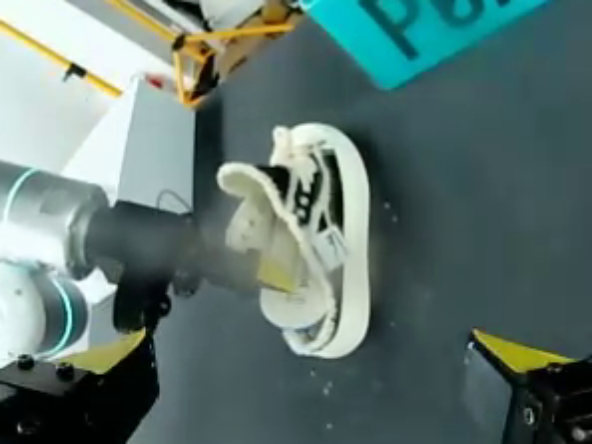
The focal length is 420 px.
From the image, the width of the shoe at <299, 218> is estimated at 5.3 inches.
